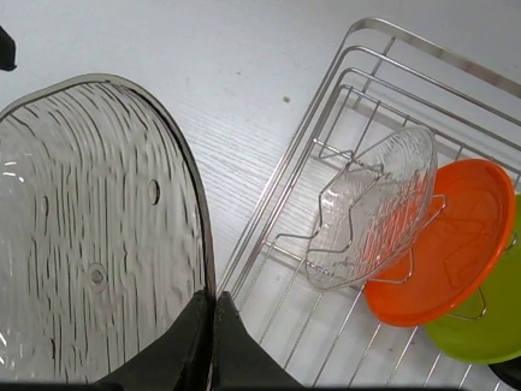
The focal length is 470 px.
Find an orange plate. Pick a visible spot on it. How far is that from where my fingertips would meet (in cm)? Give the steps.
Where the fingertips would meet: pixel (213, 302), depth ≈ 14.9 cm
Orange plate: pixel (456, 249), depth ≈ 35.4 cm
Ahead = object depth - fingertip depth = 35.4 - 14.9 = 20.5 cm
Right of the fingertips ≈ 17.5 cm
Down from the fingertips ≈ -1.7 cm
Straight-line distance = sqrt(ahead^2 + right^2 + down^2) = sqrt(20.5^2 + 17.5^2 + (-1.7)^2) = 27.0 cm
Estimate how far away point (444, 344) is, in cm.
38.6
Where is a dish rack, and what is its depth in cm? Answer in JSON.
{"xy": [390, 80], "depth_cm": 47.5}
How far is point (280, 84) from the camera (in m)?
0.477
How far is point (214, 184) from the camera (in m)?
0.469
